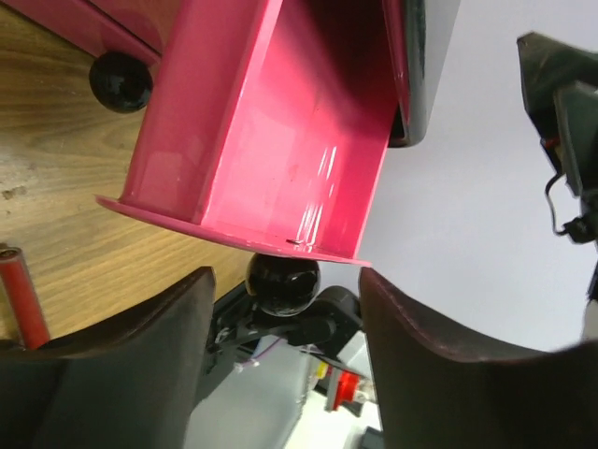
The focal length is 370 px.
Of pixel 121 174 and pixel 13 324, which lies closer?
pixel 13 324

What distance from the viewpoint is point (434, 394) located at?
6.5cm

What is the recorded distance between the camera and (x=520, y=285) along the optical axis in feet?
2.155

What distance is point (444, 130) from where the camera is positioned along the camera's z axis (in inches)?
24.93

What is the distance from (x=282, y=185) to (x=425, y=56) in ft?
0.262

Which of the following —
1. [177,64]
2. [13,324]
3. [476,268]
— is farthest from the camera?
[476,268]

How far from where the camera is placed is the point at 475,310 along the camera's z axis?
0.699 metres

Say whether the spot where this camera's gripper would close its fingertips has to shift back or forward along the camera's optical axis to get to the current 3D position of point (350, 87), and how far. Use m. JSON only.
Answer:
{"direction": "forward", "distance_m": 0.066}

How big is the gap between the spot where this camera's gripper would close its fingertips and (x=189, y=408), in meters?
0.059

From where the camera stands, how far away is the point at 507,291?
0.667 m

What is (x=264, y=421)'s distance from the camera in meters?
0.701

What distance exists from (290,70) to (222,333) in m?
0.348

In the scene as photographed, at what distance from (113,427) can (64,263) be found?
189mm

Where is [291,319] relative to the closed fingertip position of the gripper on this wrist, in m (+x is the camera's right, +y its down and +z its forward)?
(-0.005, 0.094, 0.305)

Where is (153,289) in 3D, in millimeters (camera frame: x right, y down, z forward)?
(-125, 51, 309)

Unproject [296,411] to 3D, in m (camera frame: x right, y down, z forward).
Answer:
(-0.012, 0.469, 0.939)

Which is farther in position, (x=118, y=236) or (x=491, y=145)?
(x=491, y=145)

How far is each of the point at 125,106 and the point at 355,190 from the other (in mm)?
138

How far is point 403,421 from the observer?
8.6 cm

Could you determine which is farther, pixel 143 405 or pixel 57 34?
pixel 57 34

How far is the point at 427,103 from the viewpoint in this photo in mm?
173

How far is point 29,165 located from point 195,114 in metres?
0.173

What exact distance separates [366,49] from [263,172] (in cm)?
11.7

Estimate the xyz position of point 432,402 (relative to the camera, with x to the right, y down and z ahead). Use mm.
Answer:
(24, 32, 66)

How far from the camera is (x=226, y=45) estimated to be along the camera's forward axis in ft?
0.227

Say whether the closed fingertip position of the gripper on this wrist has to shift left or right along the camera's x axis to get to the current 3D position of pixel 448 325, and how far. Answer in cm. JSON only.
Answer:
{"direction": "right", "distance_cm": 4.1}

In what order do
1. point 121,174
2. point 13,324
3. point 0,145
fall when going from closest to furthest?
1. point 0,145
2. point 13,324
3. point 121,174
